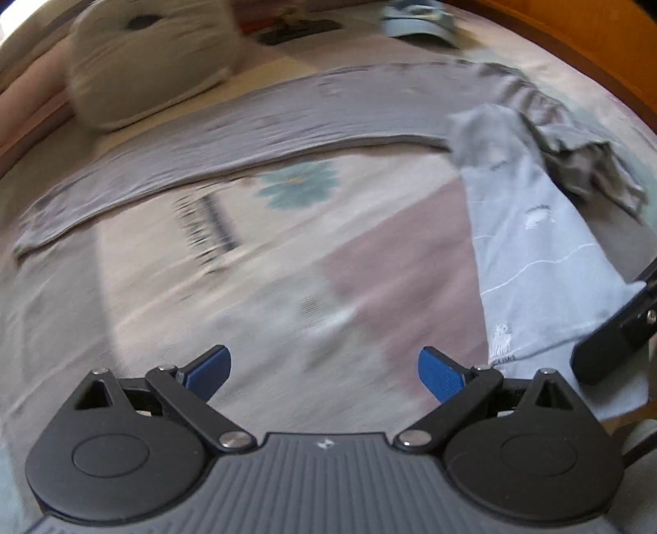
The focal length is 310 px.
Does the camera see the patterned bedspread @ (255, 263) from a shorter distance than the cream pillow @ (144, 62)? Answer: Yes.
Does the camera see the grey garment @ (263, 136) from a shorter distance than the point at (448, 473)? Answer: No.
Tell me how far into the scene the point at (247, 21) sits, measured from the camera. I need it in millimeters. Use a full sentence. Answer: The point at (247, 21) is at a depth of 496 millimeters.
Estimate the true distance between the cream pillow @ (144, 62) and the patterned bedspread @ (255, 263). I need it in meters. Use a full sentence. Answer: Between the cream pillow @ (144, 62) and the patterned bedspread @ (255, 263), the distance is 0.383 meters.
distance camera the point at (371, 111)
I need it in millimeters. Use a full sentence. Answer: The range from the camera to the point at (371, 111) is 319 millimeters.
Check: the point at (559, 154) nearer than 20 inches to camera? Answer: Yes.
